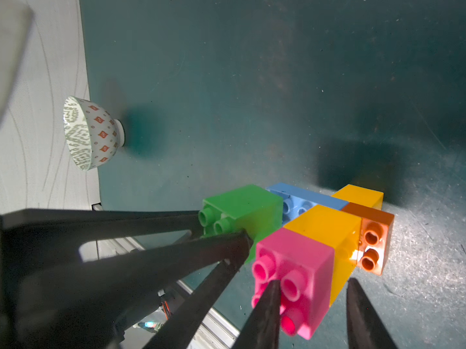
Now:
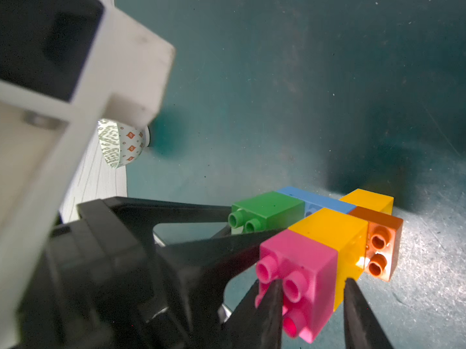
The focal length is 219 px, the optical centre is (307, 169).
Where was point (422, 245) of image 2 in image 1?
[411, 237]
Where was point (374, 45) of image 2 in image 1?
[362, 41]
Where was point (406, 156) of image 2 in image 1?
[395, 151]
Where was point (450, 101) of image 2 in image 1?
[436, 97]
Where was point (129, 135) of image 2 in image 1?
[101, 134]
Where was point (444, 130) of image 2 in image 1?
[431, 125]
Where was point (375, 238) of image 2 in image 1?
[368, 233]
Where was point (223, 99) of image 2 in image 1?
[205, 96]
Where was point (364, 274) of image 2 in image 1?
[356, 268]
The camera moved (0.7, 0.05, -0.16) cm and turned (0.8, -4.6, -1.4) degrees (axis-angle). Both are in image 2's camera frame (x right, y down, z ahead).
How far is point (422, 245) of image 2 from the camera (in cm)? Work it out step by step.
Match in image 1: (411, 237)
Lens distortion: small, but non-square pixels can throw off triangulation
Depth: about 16.8 cm
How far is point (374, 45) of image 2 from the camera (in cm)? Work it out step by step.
Match in image 1: (362, 41)
Lens distortion: small, but non-square pixels can throw off triangulation
Depth: about 17.0 cm
